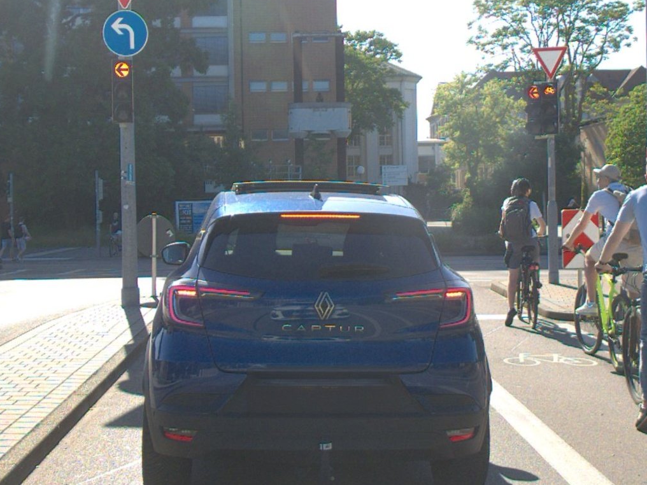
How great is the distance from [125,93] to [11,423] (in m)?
48.8

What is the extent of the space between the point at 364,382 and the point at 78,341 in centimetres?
599

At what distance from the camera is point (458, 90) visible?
78.2 metres

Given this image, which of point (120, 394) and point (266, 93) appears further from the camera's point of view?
point (266, 93)

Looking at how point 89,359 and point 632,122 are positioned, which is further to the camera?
point 632,122

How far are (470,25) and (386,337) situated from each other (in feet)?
219

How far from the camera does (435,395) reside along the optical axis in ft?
16.2

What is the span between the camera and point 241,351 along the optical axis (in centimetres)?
488

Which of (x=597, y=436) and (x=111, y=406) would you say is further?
(x=111, y=406)

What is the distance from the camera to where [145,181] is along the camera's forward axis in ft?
173

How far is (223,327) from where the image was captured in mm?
4901

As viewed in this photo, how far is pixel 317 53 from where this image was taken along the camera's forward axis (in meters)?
79.2

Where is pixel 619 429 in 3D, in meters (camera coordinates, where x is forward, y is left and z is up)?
(7.05, -2.00, -1.21)

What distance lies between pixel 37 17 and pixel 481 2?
3078 centimetres

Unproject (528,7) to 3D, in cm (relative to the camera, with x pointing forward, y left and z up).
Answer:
(7240, -1456, 1584)

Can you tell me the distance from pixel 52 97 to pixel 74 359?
4309 cm

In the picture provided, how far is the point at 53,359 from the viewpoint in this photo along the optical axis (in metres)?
9.22

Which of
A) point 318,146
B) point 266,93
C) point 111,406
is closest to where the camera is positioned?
point 111,406

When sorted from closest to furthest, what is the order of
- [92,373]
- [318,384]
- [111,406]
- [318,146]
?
1. [318,384]
2. [111,406]
3. [92,373]
4. [318,146]

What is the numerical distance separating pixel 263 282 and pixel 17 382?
3908 millimetres

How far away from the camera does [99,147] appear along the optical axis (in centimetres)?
5163

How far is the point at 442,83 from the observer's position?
7762 centimetres

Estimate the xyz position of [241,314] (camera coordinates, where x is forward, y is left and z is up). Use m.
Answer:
(4.87, 0.39, -0.32)
